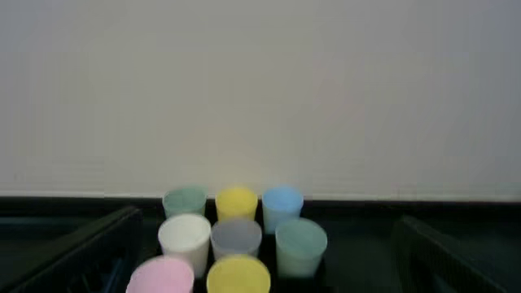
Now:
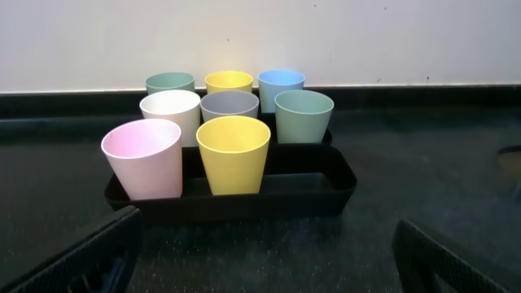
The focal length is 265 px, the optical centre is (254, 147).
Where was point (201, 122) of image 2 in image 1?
[210, 247]
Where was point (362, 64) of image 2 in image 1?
[355, 182]
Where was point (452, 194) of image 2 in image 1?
out of view
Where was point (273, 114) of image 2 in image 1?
[274, 240]
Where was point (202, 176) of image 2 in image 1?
out of view
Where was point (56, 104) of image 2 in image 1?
[80, 207]
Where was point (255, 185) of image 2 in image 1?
out of view
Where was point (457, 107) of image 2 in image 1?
[445, 217]
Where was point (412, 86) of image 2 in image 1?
[401, 200]
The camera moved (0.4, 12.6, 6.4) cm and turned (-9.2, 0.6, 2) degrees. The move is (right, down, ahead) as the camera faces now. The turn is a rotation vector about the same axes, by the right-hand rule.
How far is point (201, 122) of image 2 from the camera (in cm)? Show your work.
Match in image 1: (210, 247)
Lens distortion: small
With the camera's turn undone = (210, 247) rotated by (9.2, -0.6, -2) degrees = (212, 202)
Shift in y = 202 − 122 = 80 px
Pixels from centre = 202 − 147 = 55 px
Depth = (focal length × move down − pixels from centre × move ahead) ÷ shift = (265 × 12.6 − 55 × 6.4) ÷ 80 = (3339 − 352) ÷ 80 = 2987 ÷ 80 = 37.3 cm
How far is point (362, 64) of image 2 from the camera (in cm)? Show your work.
Match in image 1: (355, 182)
Lens distortion: small
With the camera's turn undone = (355, 182) rotated by (9.2, -0.6, -2) degrees = (352, 136)
Shift in y = 136 − 64 = 72 px
Pixels from centre = 136 − 147 = -11 px
Depth = (focal length × move down − pixels from centre × move ahead) ÷ shift = (265 × 12.6 − (-11) × 6.4) ÷ 72 = (3339 − (-70.4)) ÷ 72 = 3409.4 ÷ 72 = 47.4 cm
